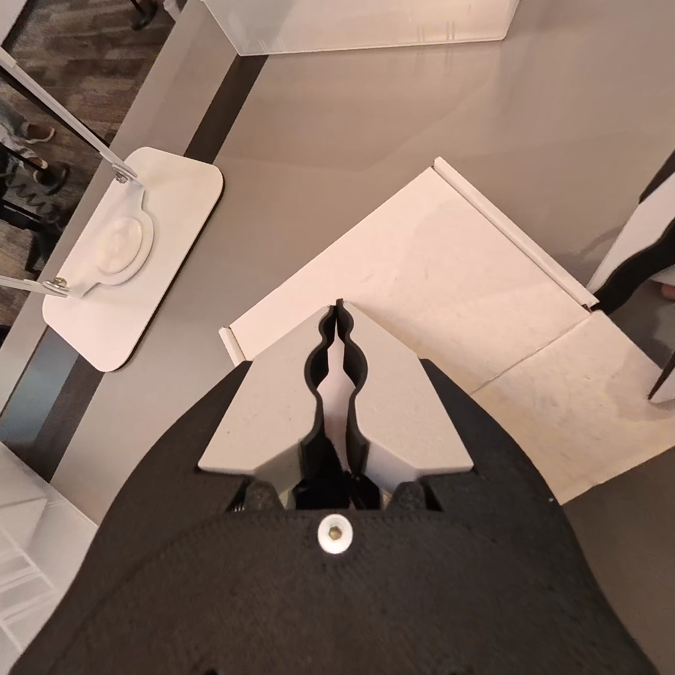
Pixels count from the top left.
What's the camera's distance to the point at [552, 306]? Roughly is fine. 0.12 metres
From the camera, how far is the point at [501, 477]? Roughly is fine. 0.06 metres
Say the depth of the point at [627, 523]. Roughly is fine. 0.14 metres
depth of the point at [505, 48]
Roughly is fine. 0.21 metres
Tell me which of the point at [238, 333] and the point at [156, 362] is more distant from the lens. the point at [156, 362]
How far away does the point at [64, 299] sit from the point where this was shot? Roughly is fine. 0.31 metres
Please give distance of the point at [505, 48] from the point at [501, 477]. Roughly is fine. 0.30 metres
Distance from the point at [238, 333] to the point at [156, 362]? Roughly is fine. 0.14 metres
